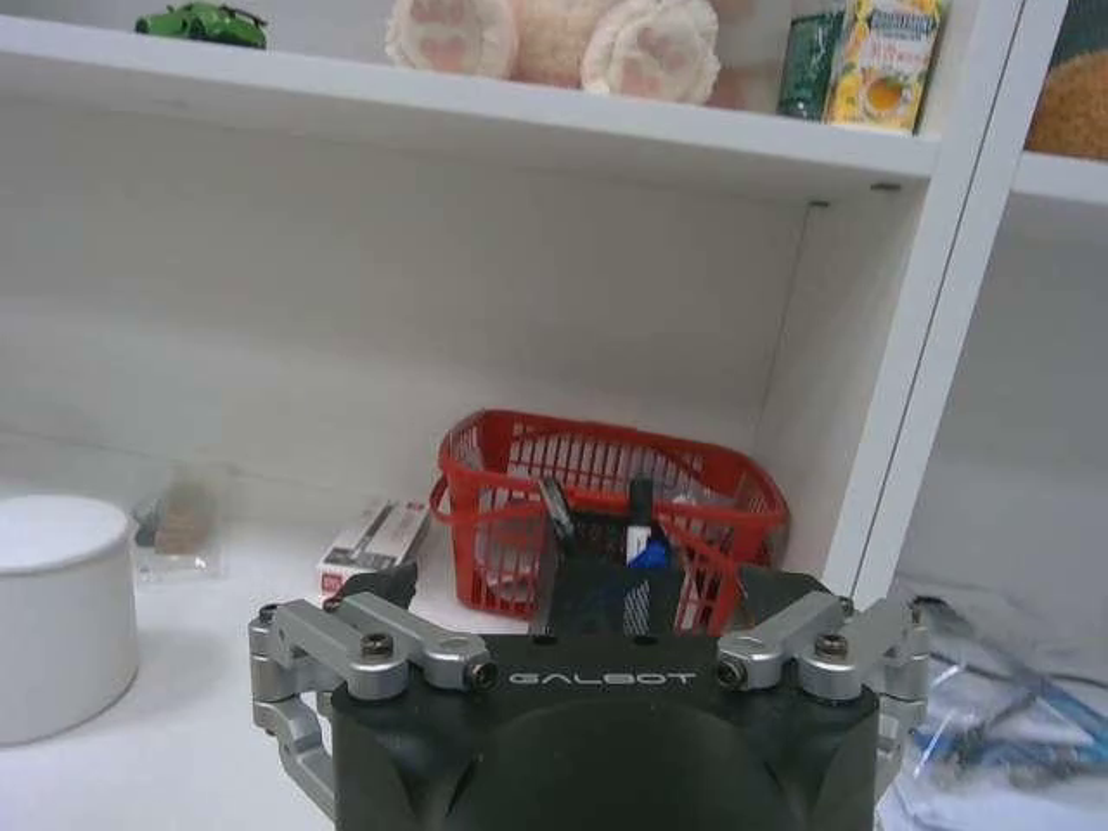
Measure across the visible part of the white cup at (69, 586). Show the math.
Physical size: about 12.0 cm
Edges: (69, 496), (69, 729)
Size in the image = 729 - 496 = 233 px
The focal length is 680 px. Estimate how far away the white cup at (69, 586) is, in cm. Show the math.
Depth = focal length * physical size / size in the image = 680 * 12.0 / 233 = 35.0 cm
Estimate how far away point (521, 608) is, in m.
0.495
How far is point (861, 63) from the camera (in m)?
0.346
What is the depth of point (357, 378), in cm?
64.1
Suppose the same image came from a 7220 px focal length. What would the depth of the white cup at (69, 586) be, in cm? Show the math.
Depth = focal length * physical size / size in the image = 7220 * 12.0 / 233 = 371.8 cm
